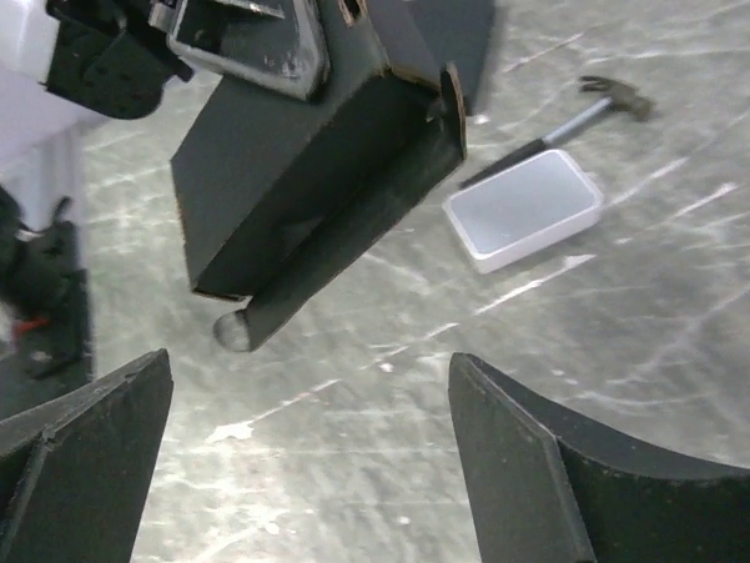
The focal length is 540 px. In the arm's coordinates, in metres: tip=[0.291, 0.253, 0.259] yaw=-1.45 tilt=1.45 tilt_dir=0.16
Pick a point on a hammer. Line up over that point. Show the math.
Hammer: pixel (620, 100)
Where the gripper would land: (450, 526)
Offset right in the image ~ 0.185 m
Offset up in the image ~ 0.322 m
Image right, in the arm's axes = (cos(yaw), sin(yaw)) = (cos(-1.45), sin(-1.45)) = (0.121, -0.993)
Image up, in the arm's axes = (-sin(yaw), cos(yaw)) = (0.993, 0.121)
Move = offset right * image right + offset up * image up = 0.185 * (0.121, -0.993) + 0.322 * (0.993, 0.121) = (0.342, -0.145) m
New position = tip + move = (0.291, 0.253) + (0.342, -0.145) = (0.633, 0.108) m
Length of the move = sqrt(0.342**2 + (-0.145)**2) = 0.371 m
Lined up already (within 0.02 m)? 0.371 >= 0.02, so no
